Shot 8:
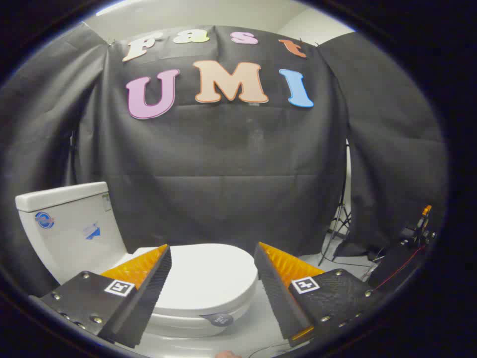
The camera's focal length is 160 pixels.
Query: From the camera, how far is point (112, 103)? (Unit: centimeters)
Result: 62.2 cm.
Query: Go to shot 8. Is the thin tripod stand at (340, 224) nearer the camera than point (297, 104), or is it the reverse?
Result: Point (297, 104).
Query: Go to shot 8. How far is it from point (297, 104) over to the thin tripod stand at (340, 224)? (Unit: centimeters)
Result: 86.7 cm.
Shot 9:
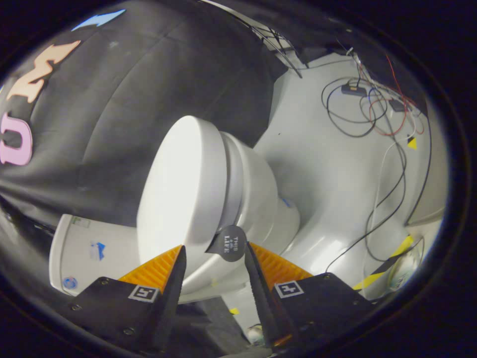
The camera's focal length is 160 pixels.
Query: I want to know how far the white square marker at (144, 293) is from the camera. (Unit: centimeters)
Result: 5.2 cm.
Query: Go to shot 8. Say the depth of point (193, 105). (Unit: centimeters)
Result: 69.0 cm.
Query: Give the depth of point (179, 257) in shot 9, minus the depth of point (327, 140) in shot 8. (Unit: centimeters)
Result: -63.1 cm.
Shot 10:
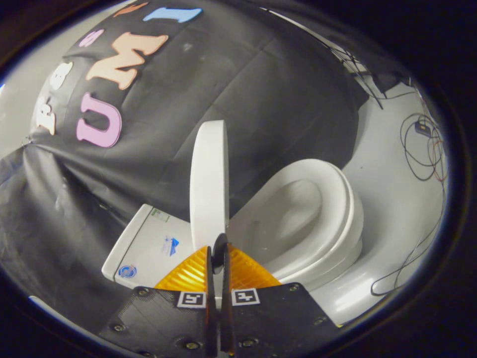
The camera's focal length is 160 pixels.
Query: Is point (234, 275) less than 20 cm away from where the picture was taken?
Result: Yes.
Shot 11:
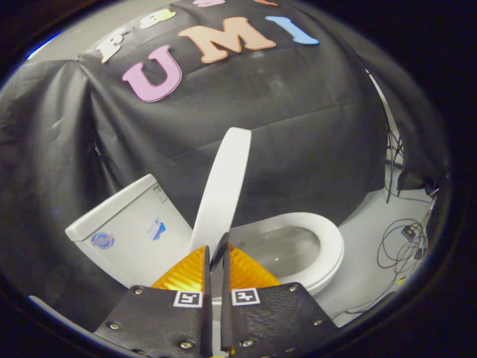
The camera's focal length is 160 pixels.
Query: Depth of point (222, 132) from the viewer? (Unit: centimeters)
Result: 64.8 cm.
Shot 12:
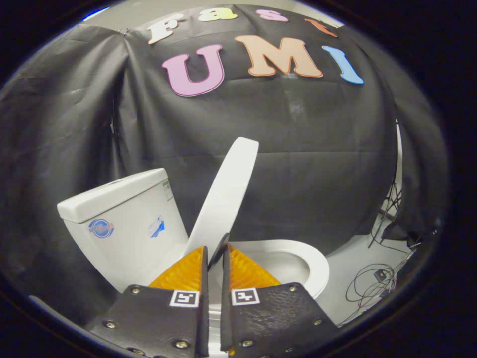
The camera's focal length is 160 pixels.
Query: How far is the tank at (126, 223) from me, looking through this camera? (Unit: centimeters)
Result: 26.9 cm.
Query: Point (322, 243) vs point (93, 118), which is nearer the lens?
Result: Point (93, 118).
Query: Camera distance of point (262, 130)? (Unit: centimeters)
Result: 64.5 cm.
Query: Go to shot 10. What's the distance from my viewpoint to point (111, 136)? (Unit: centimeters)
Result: 61.5 cm.
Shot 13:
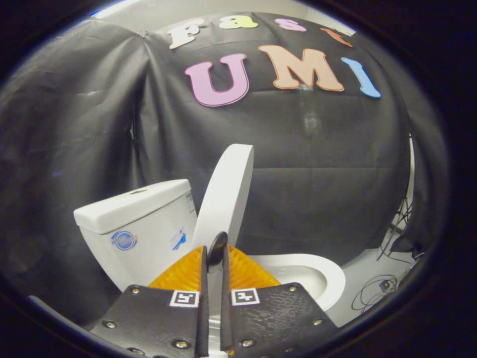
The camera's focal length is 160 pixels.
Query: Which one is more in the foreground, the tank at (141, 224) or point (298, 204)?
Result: The tank at (141, 224).
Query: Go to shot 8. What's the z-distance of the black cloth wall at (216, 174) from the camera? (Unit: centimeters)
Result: 70.5 cm.
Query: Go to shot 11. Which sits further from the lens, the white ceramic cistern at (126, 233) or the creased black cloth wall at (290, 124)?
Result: The creased black cloth wall.
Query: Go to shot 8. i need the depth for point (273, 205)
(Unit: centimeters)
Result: 73.1 cm.
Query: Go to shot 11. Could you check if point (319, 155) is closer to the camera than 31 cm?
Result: No.
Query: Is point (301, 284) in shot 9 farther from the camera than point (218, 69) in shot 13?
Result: No.
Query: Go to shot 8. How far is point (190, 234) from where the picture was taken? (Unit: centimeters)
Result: 70.0 cm.
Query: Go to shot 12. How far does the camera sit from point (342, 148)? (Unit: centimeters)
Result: 60.0 cm.
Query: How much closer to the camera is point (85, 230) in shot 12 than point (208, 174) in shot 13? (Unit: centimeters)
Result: 56.7 cm.
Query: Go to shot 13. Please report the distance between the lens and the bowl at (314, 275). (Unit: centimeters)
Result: 36.2 cm.
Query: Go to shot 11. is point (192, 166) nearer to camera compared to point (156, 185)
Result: No.
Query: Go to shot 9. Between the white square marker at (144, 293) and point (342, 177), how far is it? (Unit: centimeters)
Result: 49.3 cm.
